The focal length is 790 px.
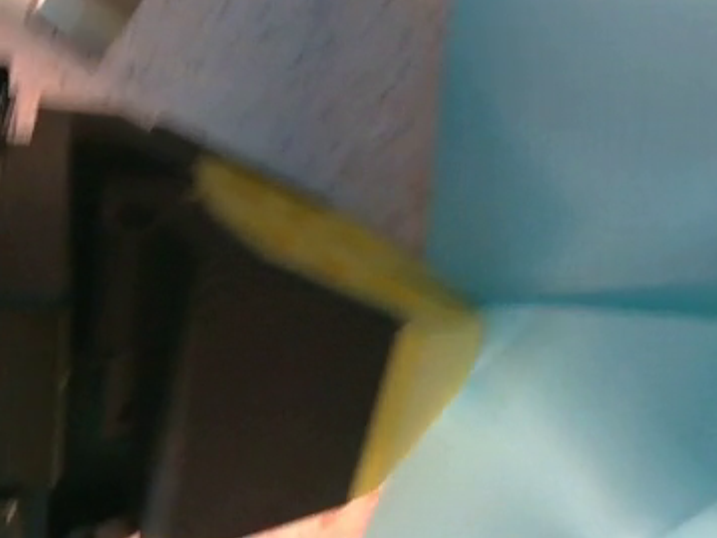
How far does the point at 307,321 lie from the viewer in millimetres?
112

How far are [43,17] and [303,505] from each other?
8.4 centimetres

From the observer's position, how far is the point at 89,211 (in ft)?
0.36

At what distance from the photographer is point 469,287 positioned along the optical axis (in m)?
0.16

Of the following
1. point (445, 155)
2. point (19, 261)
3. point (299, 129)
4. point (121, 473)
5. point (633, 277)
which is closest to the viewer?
point (19, 261)

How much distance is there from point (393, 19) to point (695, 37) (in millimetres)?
62

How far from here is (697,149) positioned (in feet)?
0.46

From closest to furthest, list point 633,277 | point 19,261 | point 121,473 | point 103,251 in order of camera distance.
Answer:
point 19,261
point 103,251
point 121,473
point 633,277

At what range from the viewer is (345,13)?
182 millimetres

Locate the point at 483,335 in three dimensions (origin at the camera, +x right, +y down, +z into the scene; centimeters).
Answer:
(2.4, 1.3, 15.6)

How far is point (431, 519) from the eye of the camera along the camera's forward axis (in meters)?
0.16

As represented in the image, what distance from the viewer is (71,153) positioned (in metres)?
0.11

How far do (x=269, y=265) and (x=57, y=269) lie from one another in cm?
3.3

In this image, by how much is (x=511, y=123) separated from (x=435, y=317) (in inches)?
1.84

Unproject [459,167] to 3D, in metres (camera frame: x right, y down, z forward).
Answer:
(0.020, -0.021, 0.163)

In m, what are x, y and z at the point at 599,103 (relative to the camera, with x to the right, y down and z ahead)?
(0.044, -0.030, 0.148)

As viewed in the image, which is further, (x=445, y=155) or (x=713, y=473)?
(x=445, y=155)

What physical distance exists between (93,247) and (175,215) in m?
0.01

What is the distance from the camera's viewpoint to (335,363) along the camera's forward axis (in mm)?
117

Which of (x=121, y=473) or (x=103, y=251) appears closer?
(x=103, y=251)

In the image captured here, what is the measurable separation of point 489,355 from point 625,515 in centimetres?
3.8

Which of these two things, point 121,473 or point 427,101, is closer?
point 121,473

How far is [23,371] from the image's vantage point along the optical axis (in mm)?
77
